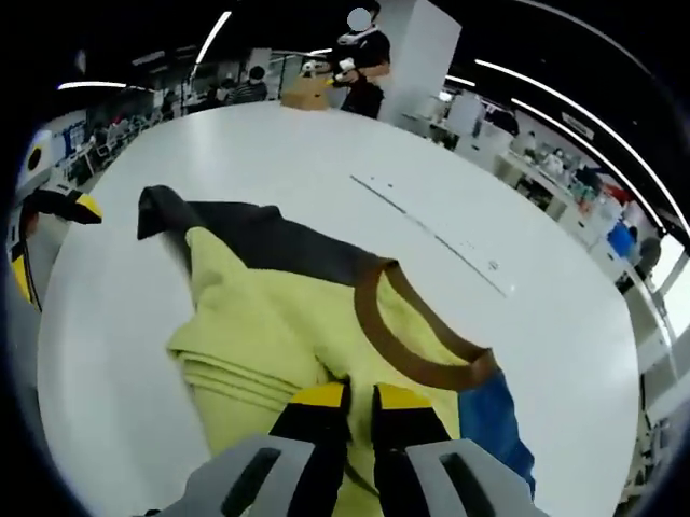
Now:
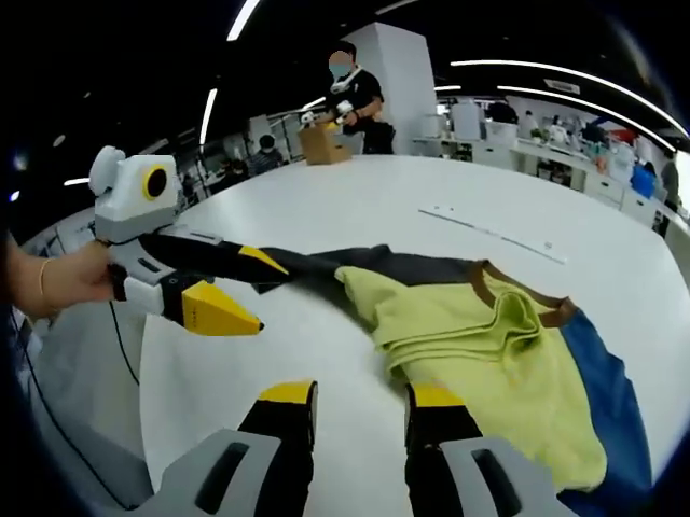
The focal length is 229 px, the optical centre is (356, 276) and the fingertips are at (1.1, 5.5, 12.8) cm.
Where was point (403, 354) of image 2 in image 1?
[194, 373]
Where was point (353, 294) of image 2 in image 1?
[192, 267]
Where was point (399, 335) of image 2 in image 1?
[194, 346]
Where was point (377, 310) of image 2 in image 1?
[200, 298]
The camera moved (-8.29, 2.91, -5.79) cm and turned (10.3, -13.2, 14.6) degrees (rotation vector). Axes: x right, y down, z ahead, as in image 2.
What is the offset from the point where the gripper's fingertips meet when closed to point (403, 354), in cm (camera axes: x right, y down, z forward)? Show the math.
Same point in image 1: (194, 373)
Lens distortion: too large to triangulate
Depth by eye ≈ 15.8 cm
Right of the camera ≈ 3.4 cm
Down from the camera ≈ 5.7 cm
From the fingertips = (right, down, depth) - fingertips = (3.4, 5.7, 15.8) - (1.1, 5.5, 12.8) = (2.3, 0.2, 3.0) cm
If I closed now, would that point be between the fingertips? no
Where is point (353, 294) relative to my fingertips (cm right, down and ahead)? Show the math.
Same point in image 1: (192, 267)
Lens distortion: too large to triangulate
Depth by eye ≈ 22.6 cm
Right of the camera = (x - centre x) × depth / focal length = (353 - 356) × 22.6 / 229 = -0.3 cm
Down from the camera = (y - centre y) × depth / focal length = (294 - 276) × 22.6 / 229 = 1.8 cm
From the fingertips = (right, down, depth) - fingertips = (-0.3, 1.8, 22.6) - (1.1, 5.5, 12.8) = (-1.4, -3.7, 9.8) cm
If I closed now, would that point be between the fingertips? no
